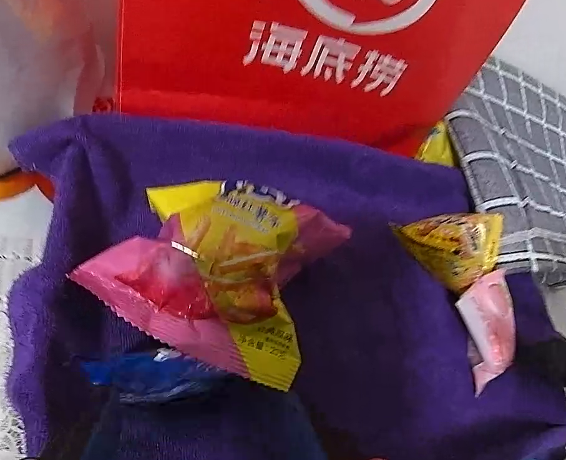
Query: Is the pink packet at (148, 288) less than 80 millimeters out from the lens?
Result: no
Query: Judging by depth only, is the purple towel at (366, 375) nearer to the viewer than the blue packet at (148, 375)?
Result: no
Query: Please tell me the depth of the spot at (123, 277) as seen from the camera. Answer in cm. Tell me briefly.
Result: The spot at (123, 277) lies at roughly 14.6 centimeters from the camera.
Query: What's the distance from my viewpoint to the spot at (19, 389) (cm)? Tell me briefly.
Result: From the lens, the spot at (19, 389) is about 10.9 centimeters away.
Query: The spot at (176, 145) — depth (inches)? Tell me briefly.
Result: The distance between the lens and the spot at (176, 145) is 8.3 inches.
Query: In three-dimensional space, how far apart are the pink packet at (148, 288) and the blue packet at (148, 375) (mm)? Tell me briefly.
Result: From the pink packet at (148, 288) to the blue packet at (148, 375) it is 36 millimeters.
